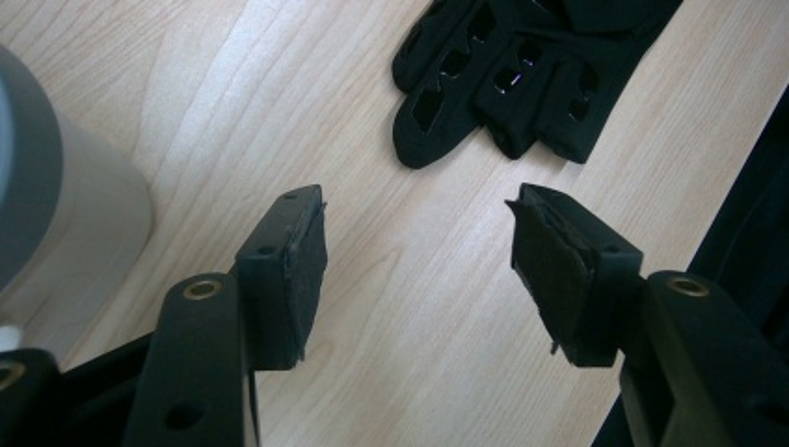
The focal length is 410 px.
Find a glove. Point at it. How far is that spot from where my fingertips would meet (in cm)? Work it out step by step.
Where the fingertips would meet: at (412, 206), depth ≈ 10.8 cm
Glove: at (516, 66), depth ≈ 17.7 cm
Forward = object depth - fingertip depth = 17.7 - 10.8 = 6.9 cm
Right of the fingertips ≈ 4.9 cm
Down from the fingertips ≈ -6.5 cm
Straight-line distance = √(forward² + right² + down²) = √(6.9² + 4.9² + (-6.5)²) = 10.7 cm
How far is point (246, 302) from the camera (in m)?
0.078
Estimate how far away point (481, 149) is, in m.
0.188
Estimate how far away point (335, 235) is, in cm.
17.3
